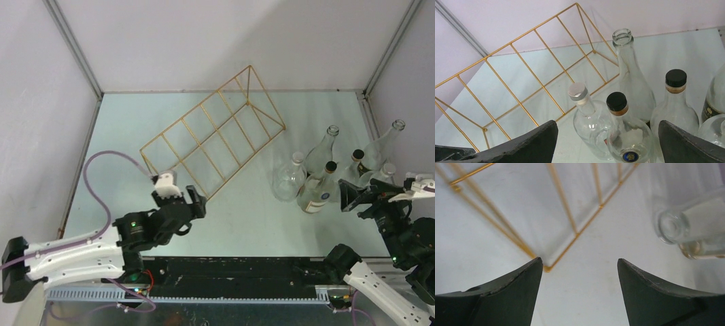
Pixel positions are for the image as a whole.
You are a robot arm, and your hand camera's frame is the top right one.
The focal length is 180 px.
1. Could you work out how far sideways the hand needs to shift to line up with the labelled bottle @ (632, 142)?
4.2 centimeters right.
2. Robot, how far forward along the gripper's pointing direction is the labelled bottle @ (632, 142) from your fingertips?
6.1 centimeters.
